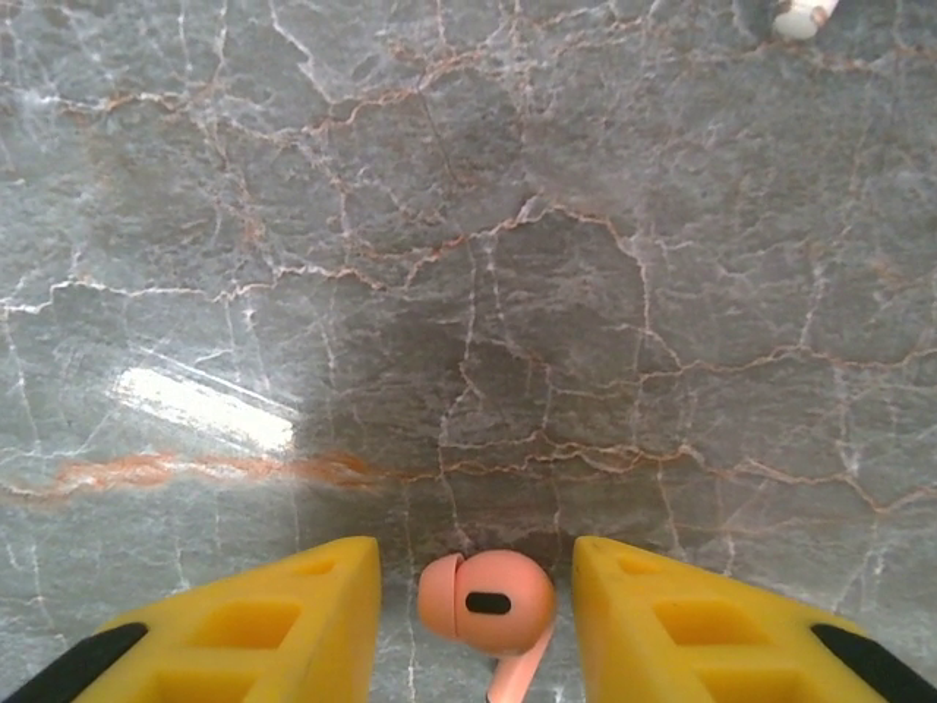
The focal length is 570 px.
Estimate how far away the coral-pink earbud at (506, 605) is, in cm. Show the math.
True span ≈ 1.6 cm
Edges: (464, 642), (545, 573)
Span in the image = √((545 − 464)² + (642 − 573)²) = 106 px
Depth = focal length × true span / span in the image = 570 × 1.6 / 106 = 8.6 cm
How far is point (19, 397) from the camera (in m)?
0.090
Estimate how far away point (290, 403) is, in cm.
8.8
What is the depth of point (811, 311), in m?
0.081
